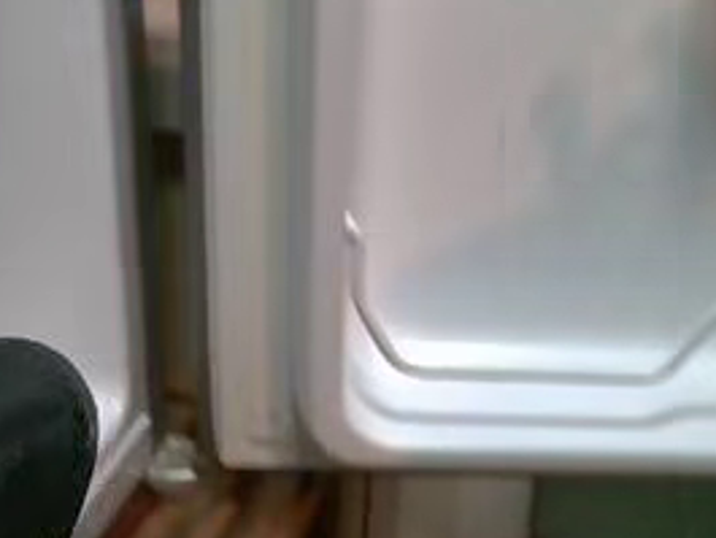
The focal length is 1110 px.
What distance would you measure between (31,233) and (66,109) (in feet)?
0.166

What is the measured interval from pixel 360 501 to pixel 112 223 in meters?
0.275

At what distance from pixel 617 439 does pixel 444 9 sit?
153 millimetres

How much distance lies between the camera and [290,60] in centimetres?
34.8

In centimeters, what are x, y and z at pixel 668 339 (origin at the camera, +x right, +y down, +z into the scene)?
(11.3, 2.6, 40.3)

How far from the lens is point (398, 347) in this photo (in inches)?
15.69

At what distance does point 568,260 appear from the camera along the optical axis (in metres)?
0.397

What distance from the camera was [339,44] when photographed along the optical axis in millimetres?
335

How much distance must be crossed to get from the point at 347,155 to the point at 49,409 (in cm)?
26.5

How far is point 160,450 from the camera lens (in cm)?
43.6

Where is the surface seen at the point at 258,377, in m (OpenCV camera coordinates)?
(-0.036, 0.039, 0.398)

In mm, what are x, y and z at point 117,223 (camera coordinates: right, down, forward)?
(-88, -17, 403)

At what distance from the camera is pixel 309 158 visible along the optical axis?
1.143 ft

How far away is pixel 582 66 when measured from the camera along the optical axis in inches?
14.65

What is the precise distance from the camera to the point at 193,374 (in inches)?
16.74

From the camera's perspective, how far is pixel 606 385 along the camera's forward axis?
0.389 meters

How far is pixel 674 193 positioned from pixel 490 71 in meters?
0.078
